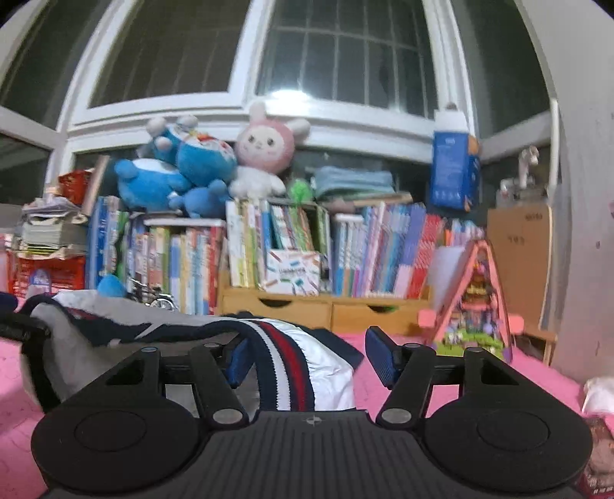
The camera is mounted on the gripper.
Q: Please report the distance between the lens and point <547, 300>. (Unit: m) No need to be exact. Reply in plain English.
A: The depth of point <547, 300> is 0.43 m.
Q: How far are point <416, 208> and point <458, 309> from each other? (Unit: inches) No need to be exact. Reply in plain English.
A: The vector from point <416, 208> to point <458, 309> has a length of 11 in.
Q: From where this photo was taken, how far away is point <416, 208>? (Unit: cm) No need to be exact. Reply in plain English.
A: Seen from the camera, point <416, 208> lies at a depth of 66 cm.
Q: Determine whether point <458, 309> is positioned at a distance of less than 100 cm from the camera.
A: Yes.
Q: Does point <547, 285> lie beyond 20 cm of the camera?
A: Yes.
